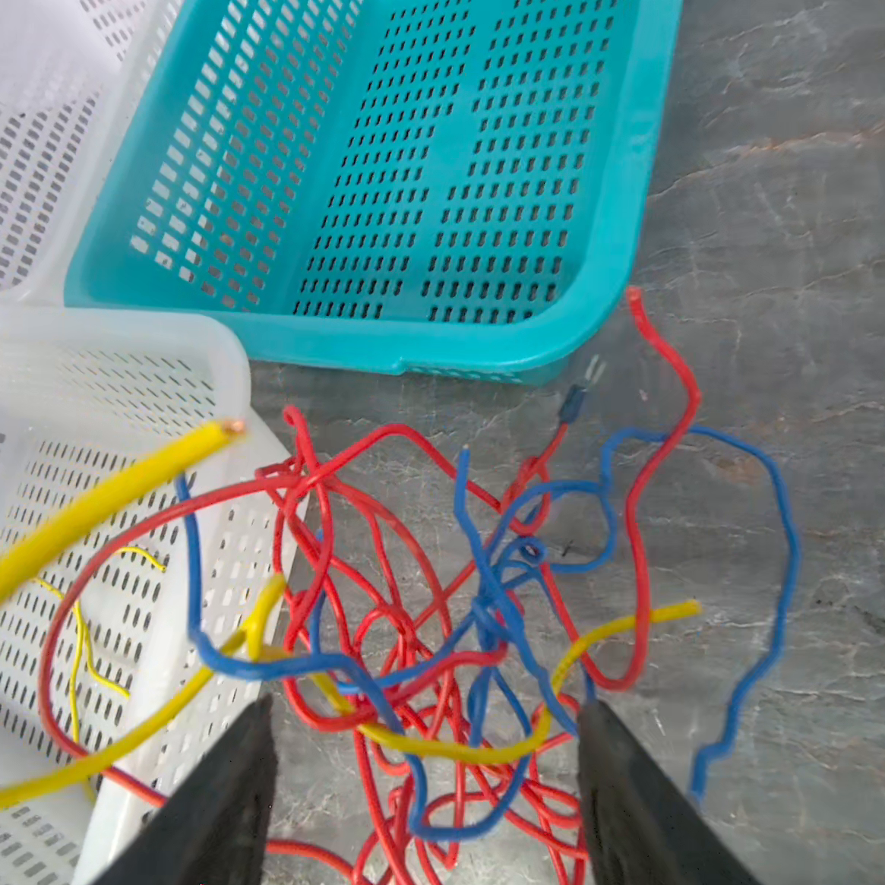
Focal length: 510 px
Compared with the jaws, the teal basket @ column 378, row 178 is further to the left in the image.
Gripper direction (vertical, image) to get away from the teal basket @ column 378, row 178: down.
